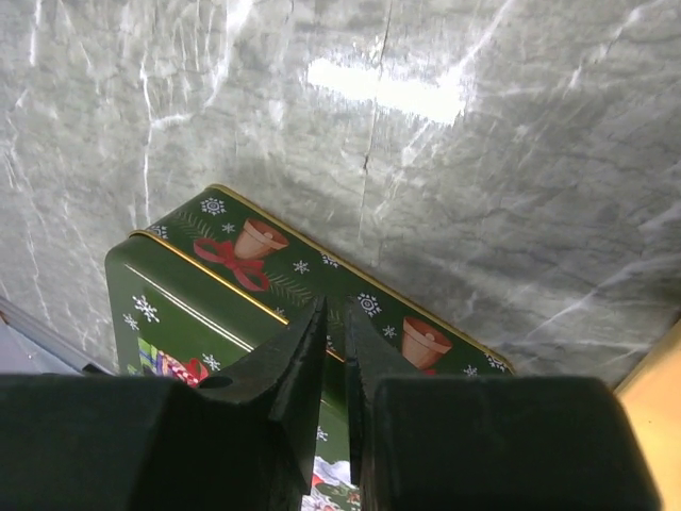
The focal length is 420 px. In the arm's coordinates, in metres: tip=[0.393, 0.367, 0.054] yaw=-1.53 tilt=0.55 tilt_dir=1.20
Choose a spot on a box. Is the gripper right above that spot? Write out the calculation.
Box: at (206, 282)
Where the gripper would land: (378, 252)
Error right in the picture ≈ -0.045 m
Error up in the picture ≈ 0.003 m
Picture right, in the arm's axes = (cos(yaw), sin(yaw)) = (cos(-1.53), sin(-1.53)) = (0.041, -0.999)
Picture up, in the arm's axes = (-sin(yaw), cos(yaw)) = (0.999, 0.041)
Move = error right × picture right + error up × picture up = -0.045 × (0.041, -0.999) + 0.003 × (0.999, 0.041) = (0.001, 0.045) m
Goal = tip + move = (0.393, 0.367) + (0.001, 0.045) = (0.394, 0.412) m
Distance to move = √(0.001² + 0.045²) = 0.045 m
Lined up (within 0.02 m)? 0.045 ≥ 0.02, so no
